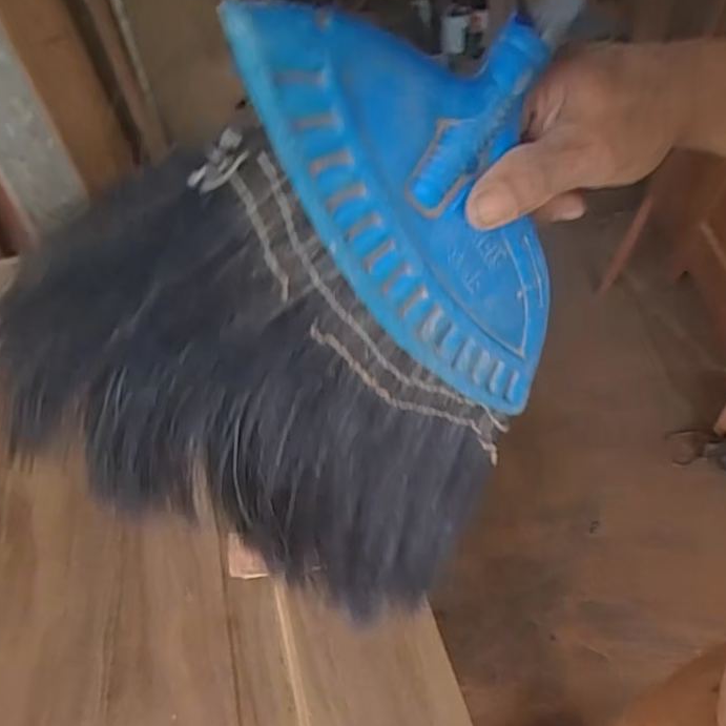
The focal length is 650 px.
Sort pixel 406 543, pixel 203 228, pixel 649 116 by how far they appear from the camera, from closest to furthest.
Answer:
pixel 203 228, pixel 649 116, pixel 406 543

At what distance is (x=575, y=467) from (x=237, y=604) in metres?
1.274

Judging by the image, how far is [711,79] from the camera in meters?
0.299

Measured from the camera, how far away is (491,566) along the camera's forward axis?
1415 mm

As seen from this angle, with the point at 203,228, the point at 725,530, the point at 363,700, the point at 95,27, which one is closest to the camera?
the point at 203,228

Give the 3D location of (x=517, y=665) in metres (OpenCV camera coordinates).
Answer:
(0.311, 0.611, 1.255)

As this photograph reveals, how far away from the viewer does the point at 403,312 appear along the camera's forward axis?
0.313 metres

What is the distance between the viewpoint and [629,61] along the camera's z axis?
30.0cm

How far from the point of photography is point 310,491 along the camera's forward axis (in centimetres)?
33.1

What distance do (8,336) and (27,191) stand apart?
197.7 cm

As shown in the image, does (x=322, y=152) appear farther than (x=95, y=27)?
No

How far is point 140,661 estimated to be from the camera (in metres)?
0.471

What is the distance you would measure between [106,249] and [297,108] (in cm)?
8.7

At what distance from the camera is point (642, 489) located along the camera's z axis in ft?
5.024

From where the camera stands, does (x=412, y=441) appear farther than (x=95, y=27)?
No

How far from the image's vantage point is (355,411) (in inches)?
12.99

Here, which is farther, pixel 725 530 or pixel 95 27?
pixel 95 27

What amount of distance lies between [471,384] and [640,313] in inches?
74.79

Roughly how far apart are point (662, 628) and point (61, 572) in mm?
1217

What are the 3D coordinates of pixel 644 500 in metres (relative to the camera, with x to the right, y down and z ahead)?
(0.670, 0.330, 1.506)

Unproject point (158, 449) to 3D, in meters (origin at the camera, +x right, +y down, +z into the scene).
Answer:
(-0.088, 0.038, 0.280)

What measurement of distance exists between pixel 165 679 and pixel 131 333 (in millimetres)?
324

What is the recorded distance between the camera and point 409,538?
1.239 feet
